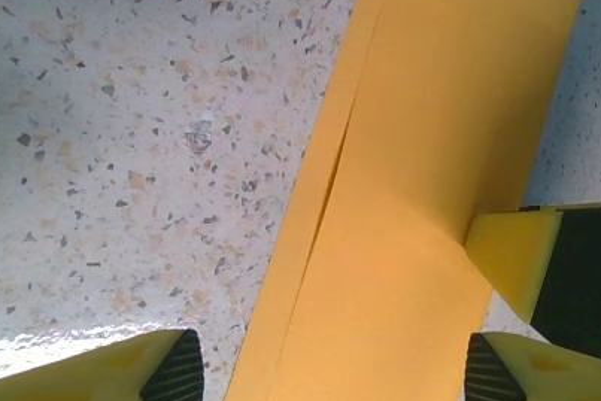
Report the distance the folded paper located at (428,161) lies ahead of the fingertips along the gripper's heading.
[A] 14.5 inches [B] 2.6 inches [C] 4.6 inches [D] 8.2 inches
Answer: C
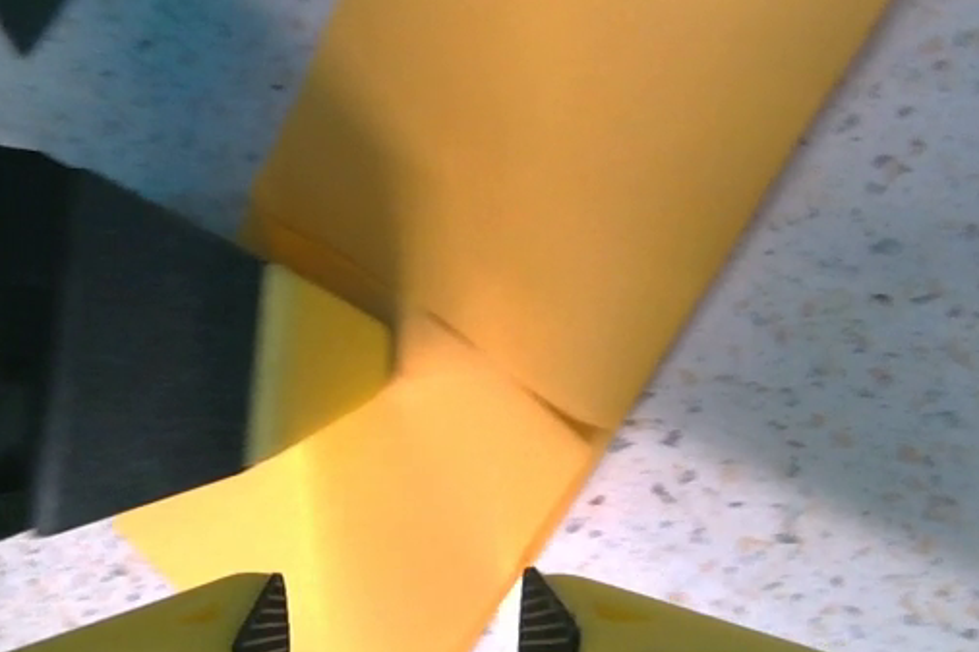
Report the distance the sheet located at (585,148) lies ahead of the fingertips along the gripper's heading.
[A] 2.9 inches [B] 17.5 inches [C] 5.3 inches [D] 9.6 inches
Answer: A
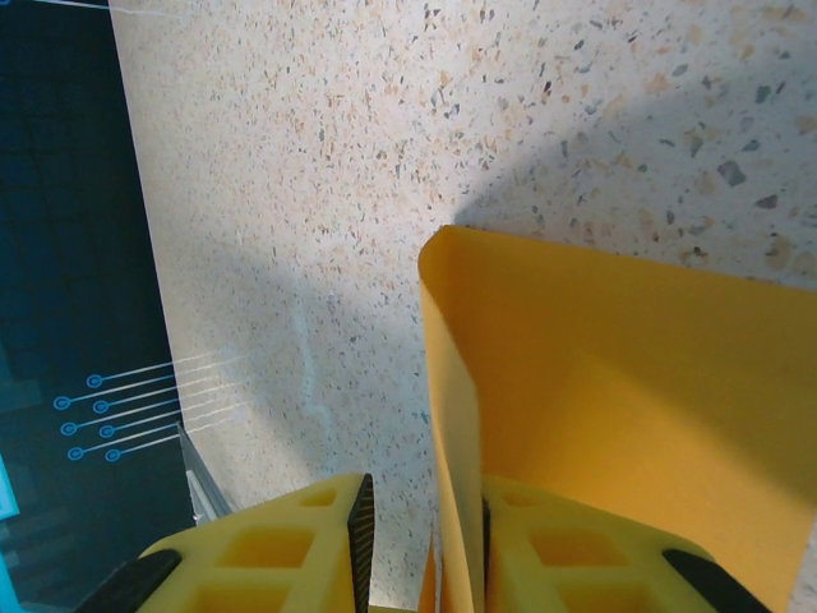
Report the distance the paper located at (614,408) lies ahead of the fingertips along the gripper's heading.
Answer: 0.9 inches
